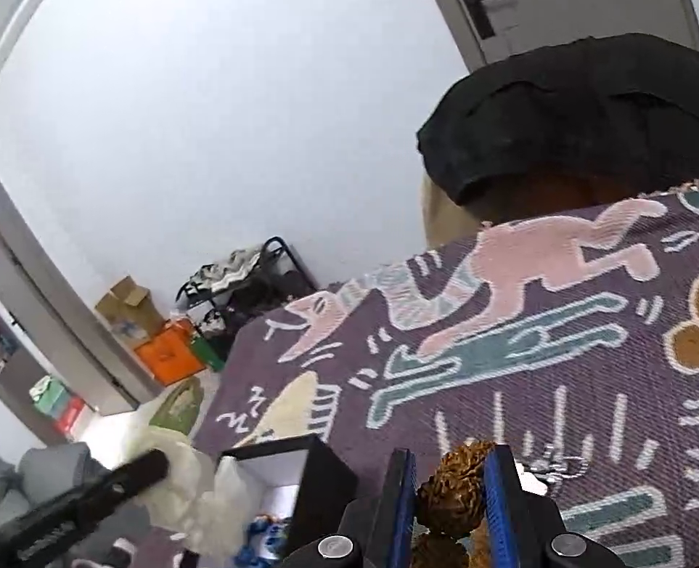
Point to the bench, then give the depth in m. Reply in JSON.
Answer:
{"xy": [658, 384], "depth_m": 0.242}

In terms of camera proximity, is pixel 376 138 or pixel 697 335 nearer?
pixel 697 335

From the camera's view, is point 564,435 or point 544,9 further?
point 544,9

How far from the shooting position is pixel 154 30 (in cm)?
159.8

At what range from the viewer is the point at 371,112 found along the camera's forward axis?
1640 millimetres

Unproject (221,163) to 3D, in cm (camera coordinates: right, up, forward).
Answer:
(-58.6, 54.2, 191.0)

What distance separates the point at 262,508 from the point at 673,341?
361 millimetres

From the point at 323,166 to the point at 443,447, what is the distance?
1.637 meters

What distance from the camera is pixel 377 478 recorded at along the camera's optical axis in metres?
0.314

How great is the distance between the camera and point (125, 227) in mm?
2250

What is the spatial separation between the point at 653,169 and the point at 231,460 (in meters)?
0.579

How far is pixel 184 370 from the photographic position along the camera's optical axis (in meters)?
2.598

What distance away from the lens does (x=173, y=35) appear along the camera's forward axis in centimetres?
160.3

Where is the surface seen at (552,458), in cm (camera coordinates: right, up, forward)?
(12.7, -11.0, 24.7)

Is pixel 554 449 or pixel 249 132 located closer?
pixel 554 449

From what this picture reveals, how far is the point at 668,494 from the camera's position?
0.595 feet

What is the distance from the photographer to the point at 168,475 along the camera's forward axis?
231 mm

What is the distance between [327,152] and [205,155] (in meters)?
0.578
